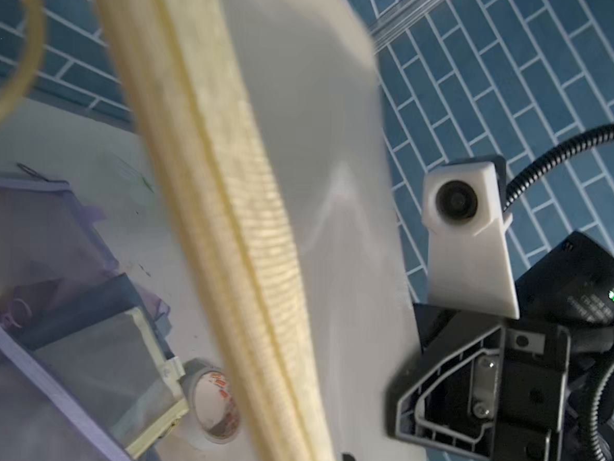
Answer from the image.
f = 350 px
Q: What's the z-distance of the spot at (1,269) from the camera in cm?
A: Roughly 33.3 centimeters.
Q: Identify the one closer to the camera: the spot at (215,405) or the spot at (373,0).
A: The spot at (215,405).
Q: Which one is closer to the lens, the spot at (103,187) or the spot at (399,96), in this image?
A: The spot at (103,187).
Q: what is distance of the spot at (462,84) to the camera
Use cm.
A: Roughly 67.6 centimeters.
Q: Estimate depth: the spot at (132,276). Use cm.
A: Roughly 44.7 centimeters.
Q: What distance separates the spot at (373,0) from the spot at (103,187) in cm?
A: Roughly 54.4 centimeters.
